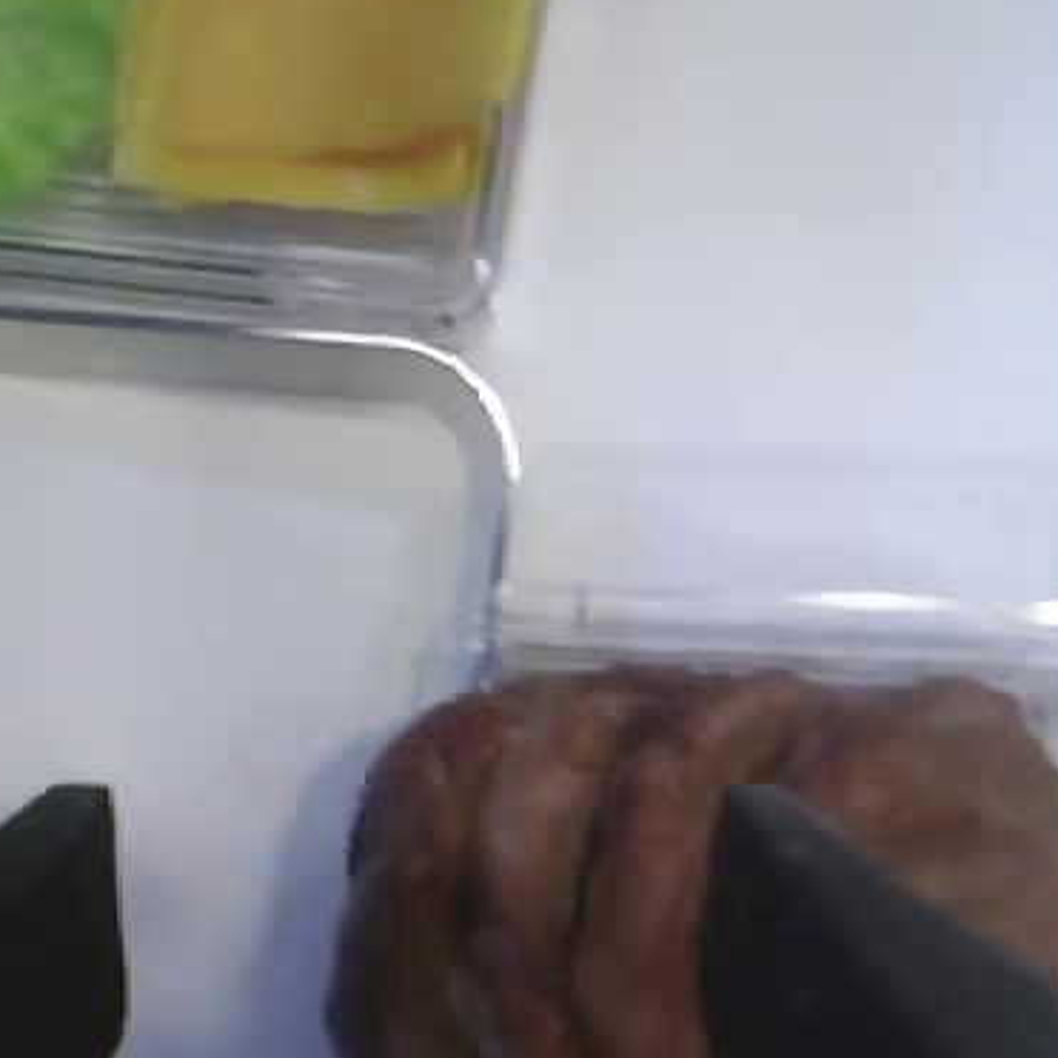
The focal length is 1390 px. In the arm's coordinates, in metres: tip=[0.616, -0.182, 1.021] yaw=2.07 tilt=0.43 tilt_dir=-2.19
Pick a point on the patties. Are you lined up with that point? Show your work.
Patties: at (640, 876)
Going straight down, the gripper lands at: (541, 757)
Gap right in the image ≈ 0.017 m
Gap up in the image ≈ -0.019 m
Image right, in the arm's axes = (cos(yaw), sin(yaw)) = (cos(2.07), sin(2.07)) = (-0.479, 0.878)
Image up, in the arm's axes = (-sin(yaw), cos(yaw)) = (-0.878, -0.479)
Move = gap right × image right + gap up × image up = 0.017 × (-0.479, 0.878) + (-0.019) × (-0.878, -0.479) = (0.009, 0.024) m
New position = tip + move = (0.616, -0.182) + (0.009, 0.024) = (0.625, -0.158) m
Length of the move = √(0.009² + 0.024²) = 0.026 m
Lined up (within 0.02 m)? 0.026 ≥ 0.02, so no
